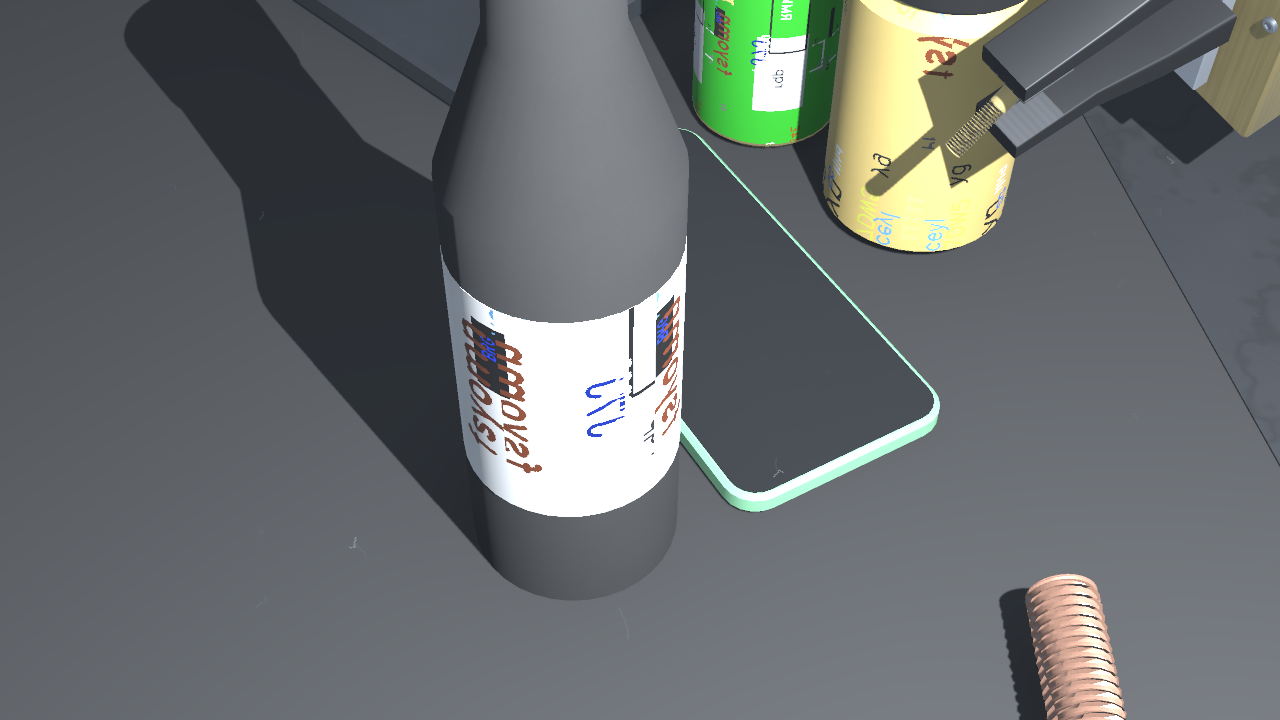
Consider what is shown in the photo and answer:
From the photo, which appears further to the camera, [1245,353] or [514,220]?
[1245,353]

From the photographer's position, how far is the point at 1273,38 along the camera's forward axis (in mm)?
476

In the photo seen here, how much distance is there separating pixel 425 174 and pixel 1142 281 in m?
0.252

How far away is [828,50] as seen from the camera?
56.7cm

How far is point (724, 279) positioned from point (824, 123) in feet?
0.300

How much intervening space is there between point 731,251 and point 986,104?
0.361 feet

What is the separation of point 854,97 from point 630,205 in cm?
18.2

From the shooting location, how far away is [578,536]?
44.0 centimetres

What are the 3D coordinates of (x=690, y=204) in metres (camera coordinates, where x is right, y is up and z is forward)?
(0.017, 0.054, 0.561)

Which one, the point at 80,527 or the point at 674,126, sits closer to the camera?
the point at 674,126

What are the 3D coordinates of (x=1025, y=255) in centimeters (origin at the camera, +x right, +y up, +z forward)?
(13.2, 3.6, 55.7)

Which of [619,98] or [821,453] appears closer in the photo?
[619,98]

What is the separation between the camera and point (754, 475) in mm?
483

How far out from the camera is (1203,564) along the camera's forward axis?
0.472 m

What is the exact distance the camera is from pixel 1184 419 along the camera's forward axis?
0.508m

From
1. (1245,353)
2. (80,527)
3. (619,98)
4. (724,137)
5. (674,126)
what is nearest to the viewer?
(619,98)

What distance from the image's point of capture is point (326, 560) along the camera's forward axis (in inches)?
18.57

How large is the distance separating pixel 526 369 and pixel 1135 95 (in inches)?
12.78

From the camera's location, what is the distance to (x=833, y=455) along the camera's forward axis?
48.8 cm

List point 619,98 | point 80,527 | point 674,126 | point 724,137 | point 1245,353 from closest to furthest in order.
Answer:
point 619,98
point 674,126
point 80,527
point 1245,353
point 724,137

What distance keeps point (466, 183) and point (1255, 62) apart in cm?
26.4

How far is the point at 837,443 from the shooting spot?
19.32 inches

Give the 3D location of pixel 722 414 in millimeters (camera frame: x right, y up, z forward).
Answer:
(25, -17, 498)
